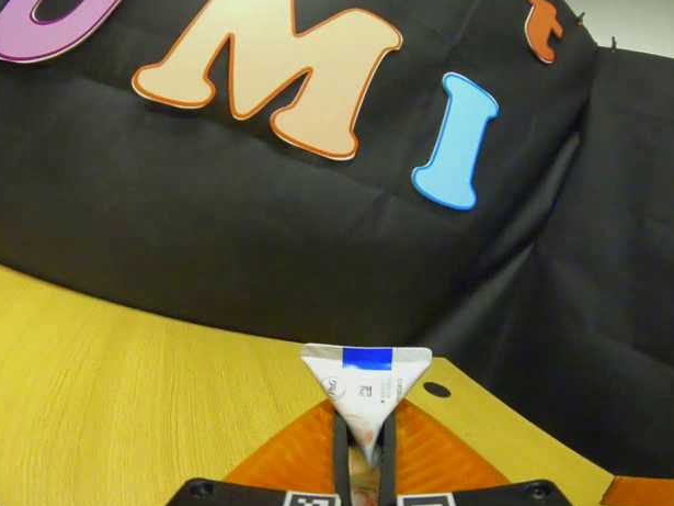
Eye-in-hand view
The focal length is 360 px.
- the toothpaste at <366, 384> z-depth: 12.2 cm.
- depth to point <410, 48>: 51.3 cm.
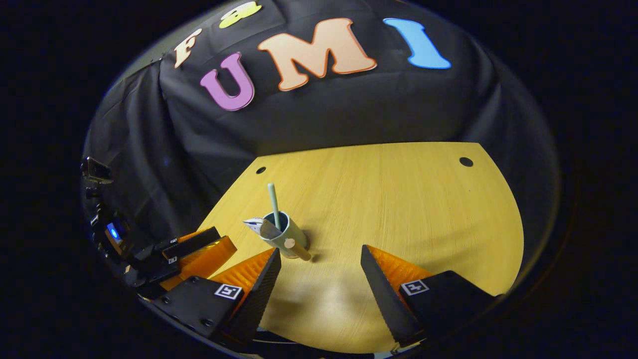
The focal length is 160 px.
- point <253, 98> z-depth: 57.4 cm.
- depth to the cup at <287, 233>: 30.3 cm.
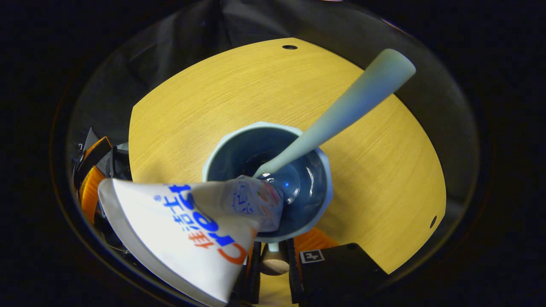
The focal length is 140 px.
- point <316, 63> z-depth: 30.3 cm.
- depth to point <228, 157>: 9.9 cm.
